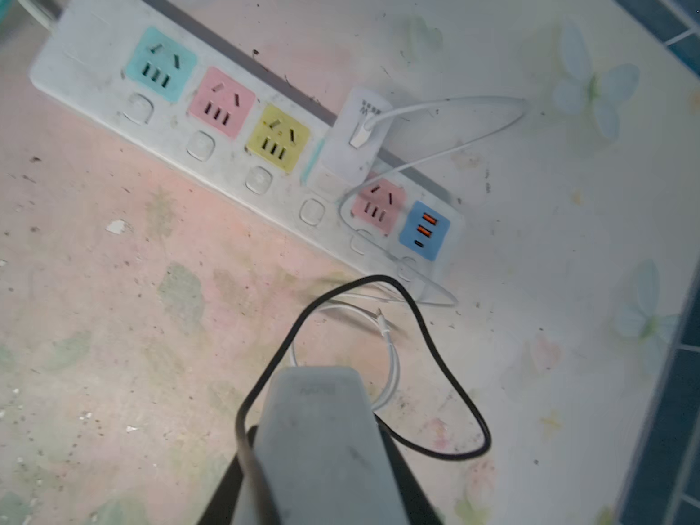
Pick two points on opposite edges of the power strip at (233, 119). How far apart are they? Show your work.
Actual size ≈ 30.1 cm
Edge pixels: (60, 20), (453, 246)
Size in pixels = √((453 - 60)² + (246 - 20)²) = 453 px
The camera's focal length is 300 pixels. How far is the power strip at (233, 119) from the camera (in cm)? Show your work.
Depth = focal length × actual size / size in pixels = 300 × 30.1 / 453 = 19.9 cm
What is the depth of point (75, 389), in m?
0.214
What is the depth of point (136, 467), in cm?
22.3
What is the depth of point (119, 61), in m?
0.191
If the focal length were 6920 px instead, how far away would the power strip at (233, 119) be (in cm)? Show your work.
Depth = focal length × actual size / size in pixels = 6920 × 30.1 / 453 = 459.8 cm
